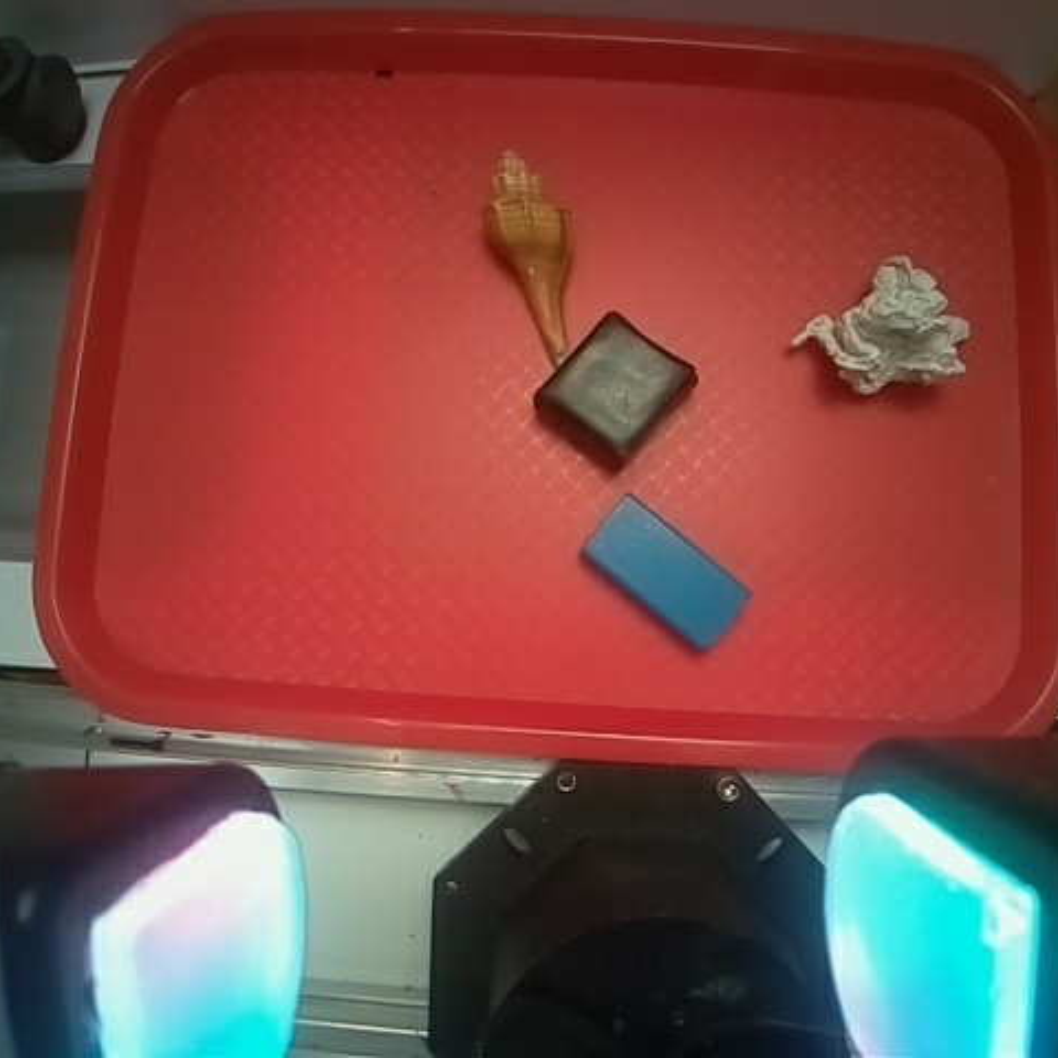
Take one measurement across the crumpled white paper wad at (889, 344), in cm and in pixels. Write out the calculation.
Physical size ~ 5.2 cm
Edge pixels: (844, 381), (947, 298)
Apparent size = sqrt((947 - 844)**2 + (381 - 298)**2) = 132 px
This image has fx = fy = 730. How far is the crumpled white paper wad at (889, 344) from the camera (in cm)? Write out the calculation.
Distance = focal length * physical size / apparent size = 730 * 5.2 / 132 = 28.8 cm
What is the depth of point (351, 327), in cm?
30.5
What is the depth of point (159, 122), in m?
0.312
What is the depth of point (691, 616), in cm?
28.5
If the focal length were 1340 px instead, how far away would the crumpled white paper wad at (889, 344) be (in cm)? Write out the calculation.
Distance = focal length * physical size / apparent size = 1340 * 5.2 / 132 = 52.8 cm
